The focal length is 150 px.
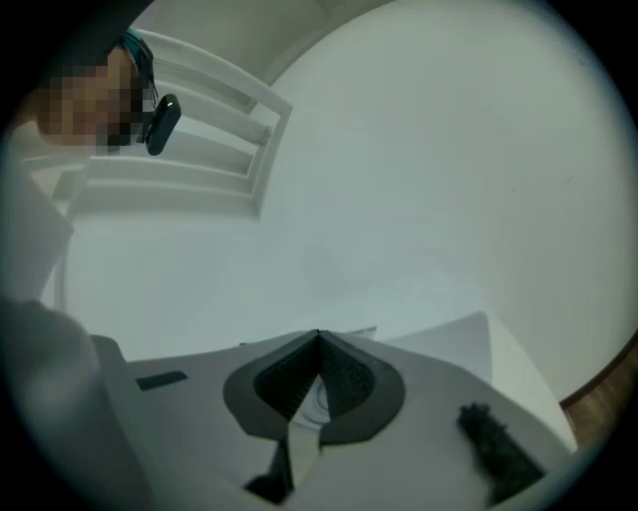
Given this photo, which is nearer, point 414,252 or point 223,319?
point 414,252

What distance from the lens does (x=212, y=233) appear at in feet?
1.941

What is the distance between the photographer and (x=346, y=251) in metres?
0.504

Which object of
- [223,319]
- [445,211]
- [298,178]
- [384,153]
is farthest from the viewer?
[298,178]

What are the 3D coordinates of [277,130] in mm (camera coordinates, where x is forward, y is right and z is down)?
(697, -241, -709)

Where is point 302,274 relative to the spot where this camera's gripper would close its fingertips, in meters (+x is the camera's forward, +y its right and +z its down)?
(0.516, -0.066, 0.032)

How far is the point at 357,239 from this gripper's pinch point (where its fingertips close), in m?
0.409

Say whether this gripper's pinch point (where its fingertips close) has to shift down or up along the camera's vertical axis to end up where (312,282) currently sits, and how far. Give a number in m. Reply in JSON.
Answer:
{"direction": "down", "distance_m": 0.060}

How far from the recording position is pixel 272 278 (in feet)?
2.371

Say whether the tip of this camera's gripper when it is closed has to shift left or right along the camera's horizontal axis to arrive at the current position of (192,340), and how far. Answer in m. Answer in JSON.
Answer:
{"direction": "left", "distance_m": 0.415}

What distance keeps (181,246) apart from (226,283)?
23.8 cm

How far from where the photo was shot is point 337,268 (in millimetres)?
526

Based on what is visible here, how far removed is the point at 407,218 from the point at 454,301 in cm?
26.8

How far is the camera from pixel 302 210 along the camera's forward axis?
607 millimetres

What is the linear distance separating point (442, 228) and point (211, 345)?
0.801 meters

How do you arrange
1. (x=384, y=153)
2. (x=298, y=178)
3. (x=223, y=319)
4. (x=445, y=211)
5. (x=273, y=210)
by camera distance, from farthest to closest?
(x=273, y=210)
(x=298, y=178)
(x=223, y=319)
(x=384, y=153)
(x=445, y=211)

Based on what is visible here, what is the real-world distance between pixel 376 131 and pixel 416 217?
32.3cm

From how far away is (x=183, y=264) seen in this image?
0.451 m

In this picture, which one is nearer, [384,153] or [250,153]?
[384,153]

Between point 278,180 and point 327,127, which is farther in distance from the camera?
point 278,180

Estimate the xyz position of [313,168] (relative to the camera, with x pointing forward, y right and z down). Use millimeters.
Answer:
(568, -26, -355)

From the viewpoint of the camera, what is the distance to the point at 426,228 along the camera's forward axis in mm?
359

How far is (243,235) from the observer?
0.713 metres

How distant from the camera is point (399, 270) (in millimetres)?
408

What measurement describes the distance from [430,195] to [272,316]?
0.734m

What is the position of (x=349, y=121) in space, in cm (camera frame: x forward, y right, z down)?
(45.5, 11.2, -50.6)

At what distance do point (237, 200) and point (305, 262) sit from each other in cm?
56.2
